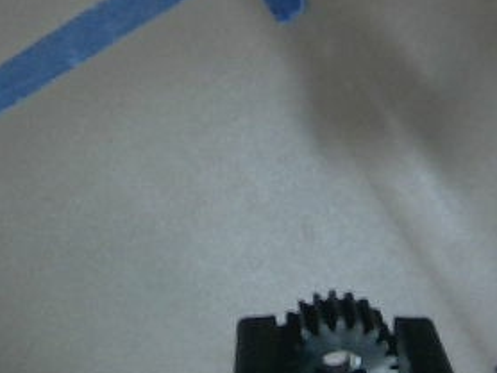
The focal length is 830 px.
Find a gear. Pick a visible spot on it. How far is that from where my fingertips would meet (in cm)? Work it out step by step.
Where the fingertips would meet: pixel (334, 370), depth ≈ 16.0 cm
Gear: pixel (344, 366), depth ≈ 14.3 cm
Ahead = object depth - fingertip depth = 14.3 - 16.0 = -1.7 cm
Right of the fingertips ≈ 0.0 cm
Down from the fingertips ≈ -0.7 cm
Distance = sqrt(ahead^2 + right^2 + down^2) = sqrt((-1.7)^2 + 0.0^2 + (-0.7)^2) = 1.8 cm
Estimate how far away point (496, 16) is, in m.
0.184
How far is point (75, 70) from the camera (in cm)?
20.2
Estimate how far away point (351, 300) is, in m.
0.146
